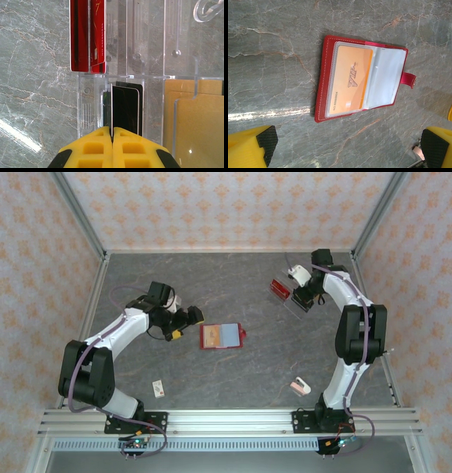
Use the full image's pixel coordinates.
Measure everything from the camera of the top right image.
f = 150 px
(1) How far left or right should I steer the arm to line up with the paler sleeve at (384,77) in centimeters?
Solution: Right 5.5cm
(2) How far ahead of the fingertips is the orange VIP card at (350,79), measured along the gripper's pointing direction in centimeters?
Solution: 9.9cm
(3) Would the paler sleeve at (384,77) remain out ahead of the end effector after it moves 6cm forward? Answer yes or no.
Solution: Yes
